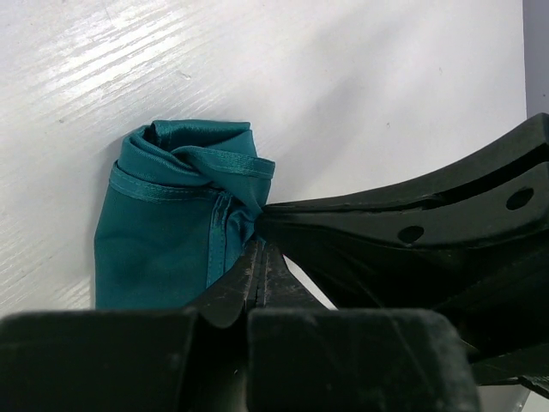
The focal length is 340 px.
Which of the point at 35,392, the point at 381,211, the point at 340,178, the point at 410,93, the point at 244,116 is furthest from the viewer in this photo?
the point at 410,93

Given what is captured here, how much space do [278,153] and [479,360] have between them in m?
0.153

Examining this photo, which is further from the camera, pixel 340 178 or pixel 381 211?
pixel 340 178

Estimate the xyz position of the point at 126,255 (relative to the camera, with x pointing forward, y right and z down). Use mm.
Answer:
(155, -70, 21)

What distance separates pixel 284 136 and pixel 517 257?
0.503ft

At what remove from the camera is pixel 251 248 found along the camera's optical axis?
130mm

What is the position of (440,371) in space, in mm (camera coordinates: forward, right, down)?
(30, 15, 15)

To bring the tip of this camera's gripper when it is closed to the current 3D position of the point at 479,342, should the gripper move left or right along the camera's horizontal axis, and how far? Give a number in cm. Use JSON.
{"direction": "right", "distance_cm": 7.1}

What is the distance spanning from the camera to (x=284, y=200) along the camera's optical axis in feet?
0.743

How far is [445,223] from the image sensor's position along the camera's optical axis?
4.15 inches

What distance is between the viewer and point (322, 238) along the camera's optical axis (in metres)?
0.142

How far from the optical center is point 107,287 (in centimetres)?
15.5

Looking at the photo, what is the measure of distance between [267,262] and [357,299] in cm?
5.7

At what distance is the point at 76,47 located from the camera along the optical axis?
0.140 m

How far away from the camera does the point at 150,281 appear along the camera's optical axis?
0.166 metres

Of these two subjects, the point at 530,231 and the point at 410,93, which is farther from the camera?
the point at 410,93

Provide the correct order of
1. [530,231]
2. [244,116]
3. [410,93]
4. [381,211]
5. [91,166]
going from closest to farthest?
[530,231] → [381,211] → [91,166] → [244,116] → [410,93]

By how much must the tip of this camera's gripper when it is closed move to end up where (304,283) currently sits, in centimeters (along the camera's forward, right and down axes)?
(10.3, 2.7, 3.9)

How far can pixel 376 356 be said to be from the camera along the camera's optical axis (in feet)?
0.102

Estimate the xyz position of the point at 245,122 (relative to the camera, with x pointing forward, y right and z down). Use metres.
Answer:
(0.183, -0.017, -0.048)

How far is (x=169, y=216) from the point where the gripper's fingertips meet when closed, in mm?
48

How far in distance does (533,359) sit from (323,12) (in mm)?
214

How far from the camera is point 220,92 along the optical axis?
183 millimetres

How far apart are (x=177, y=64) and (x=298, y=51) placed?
0.269 ft

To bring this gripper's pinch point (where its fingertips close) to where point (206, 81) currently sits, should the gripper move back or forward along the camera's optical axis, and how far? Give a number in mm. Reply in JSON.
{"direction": "forward", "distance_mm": 28}

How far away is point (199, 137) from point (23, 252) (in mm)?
92
